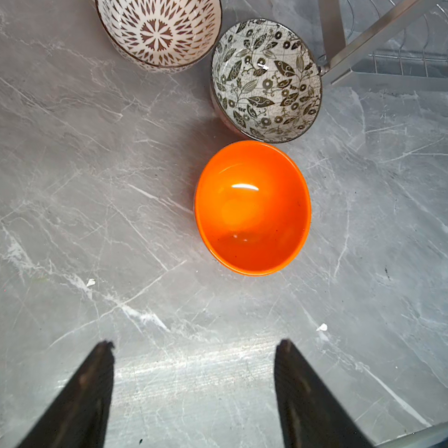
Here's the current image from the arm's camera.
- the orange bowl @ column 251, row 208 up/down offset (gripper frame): down: 0.075 metres
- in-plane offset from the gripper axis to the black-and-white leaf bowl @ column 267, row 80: right: 0.079 metres; up: 0.028 metres
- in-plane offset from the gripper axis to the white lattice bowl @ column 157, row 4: left: 0.040 metres; up: 0.097 metres
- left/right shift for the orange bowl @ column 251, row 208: right: 0.055 metres
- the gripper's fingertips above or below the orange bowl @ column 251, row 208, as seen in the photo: below
